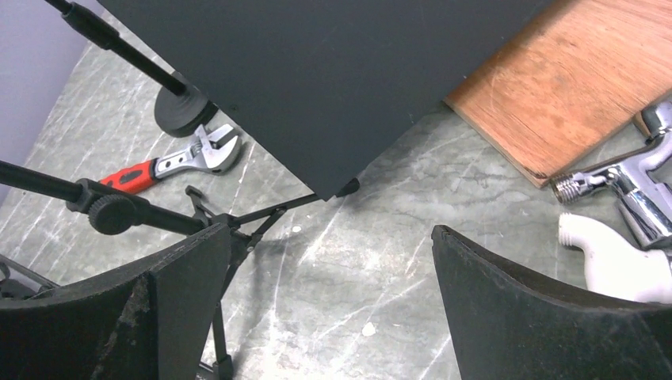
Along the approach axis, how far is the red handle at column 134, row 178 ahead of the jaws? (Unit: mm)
192 millimetres
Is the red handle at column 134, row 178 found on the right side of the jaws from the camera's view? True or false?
false
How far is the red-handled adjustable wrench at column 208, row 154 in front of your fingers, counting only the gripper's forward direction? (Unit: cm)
18.4 centimetres
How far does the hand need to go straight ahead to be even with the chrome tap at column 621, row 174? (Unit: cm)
5.6 centimetres
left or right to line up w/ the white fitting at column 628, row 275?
right
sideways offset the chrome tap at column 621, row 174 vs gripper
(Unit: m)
0.172 metres to the right
